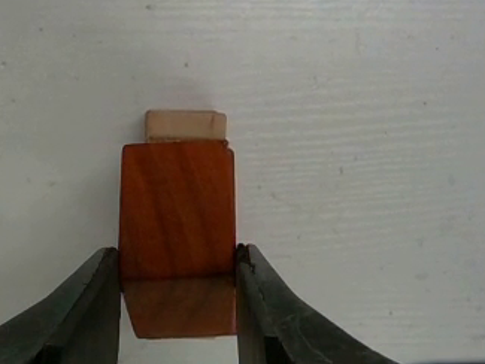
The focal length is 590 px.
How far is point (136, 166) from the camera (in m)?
0.163
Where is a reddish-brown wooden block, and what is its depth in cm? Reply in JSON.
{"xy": [178, 209], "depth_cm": 15.9}
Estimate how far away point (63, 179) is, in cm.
25.0
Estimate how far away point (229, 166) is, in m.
0.162
